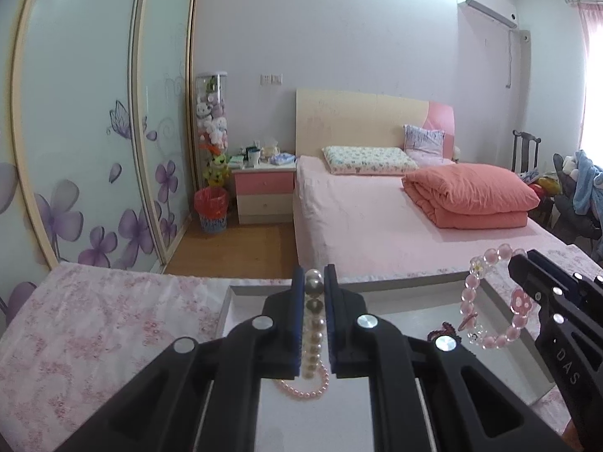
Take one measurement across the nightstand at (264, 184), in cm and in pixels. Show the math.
Real size ≈ 46.0 cm
Edge pixels: (263, 162), (266, 223)
Size in pixels = √((266 − 263)² + (223 − 162)²) = 61 px
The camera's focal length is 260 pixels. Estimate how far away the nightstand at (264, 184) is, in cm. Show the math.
Distance from the camera = focal length × real size / size in pixels = 260 × 46.0 / 61 = 196.1 cm
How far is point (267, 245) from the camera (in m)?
1.696
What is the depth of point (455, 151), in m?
2.157
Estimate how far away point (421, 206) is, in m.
1.286
